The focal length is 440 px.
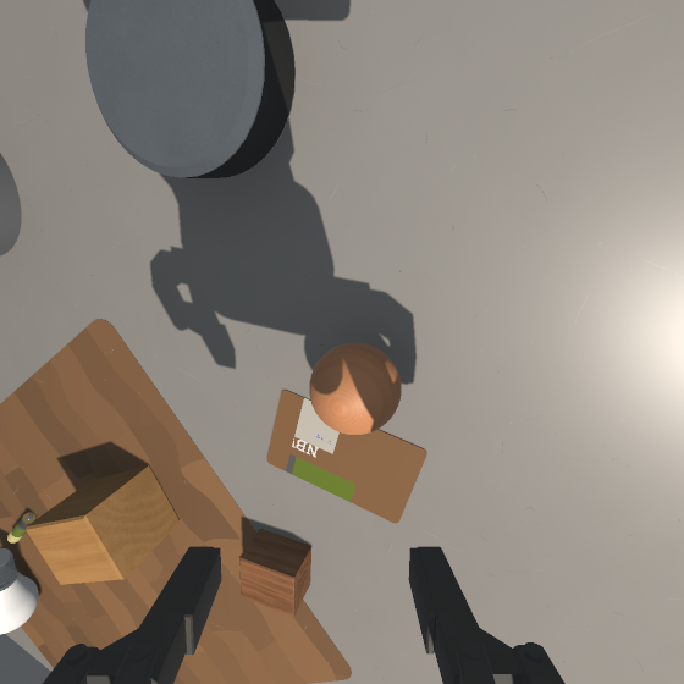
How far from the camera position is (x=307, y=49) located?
0.184 m

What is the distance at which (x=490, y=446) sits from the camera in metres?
0.214

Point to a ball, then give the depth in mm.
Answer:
[354, 389], 183 mm

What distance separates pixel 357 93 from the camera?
0.600 feet

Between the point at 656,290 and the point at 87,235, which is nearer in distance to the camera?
the point at 656,290

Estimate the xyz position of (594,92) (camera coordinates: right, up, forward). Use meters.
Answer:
(0.090, 0.089, 0.156)

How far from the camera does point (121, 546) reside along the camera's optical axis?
10.75 inches

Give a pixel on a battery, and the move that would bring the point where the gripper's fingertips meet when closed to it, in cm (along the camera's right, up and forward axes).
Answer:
[21,527], offset (-26.7, -8.3, 22.6)

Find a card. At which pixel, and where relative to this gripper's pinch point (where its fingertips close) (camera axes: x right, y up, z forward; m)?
(345, 459), offset (0.011, 0.010, 0.095)

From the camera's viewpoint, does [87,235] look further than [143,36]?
Yes

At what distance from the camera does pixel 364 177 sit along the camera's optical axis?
19.3 cm

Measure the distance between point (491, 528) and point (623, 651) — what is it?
0.092 meters

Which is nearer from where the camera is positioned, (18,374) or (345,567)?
(345,567)

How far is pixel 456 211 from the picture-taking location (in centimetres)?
18.5

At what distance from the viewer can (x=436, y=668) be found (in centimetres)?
27.6

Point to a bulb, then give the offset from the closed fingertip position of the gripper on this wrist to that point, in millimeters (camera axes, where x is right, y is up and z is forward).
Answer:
[15,595], offset (-284, -151, 242)

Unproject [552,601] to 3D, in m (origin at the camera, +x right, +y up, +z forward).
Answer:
(0.111, -0.137, 0.231)

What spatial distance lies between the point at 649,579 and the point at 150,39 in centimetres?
32.1

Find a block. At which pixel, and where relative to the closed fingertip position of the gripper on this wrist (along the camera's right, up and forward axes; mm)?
[275,572], offset (-30, -59, 107)

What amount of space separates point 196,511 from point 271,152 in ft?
0.790

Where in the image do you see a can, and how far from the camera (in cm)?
[192, 81], 16.9 cm

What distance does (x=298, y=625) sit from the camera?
0.309 metres

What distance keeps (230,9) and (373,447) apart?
0.661ft
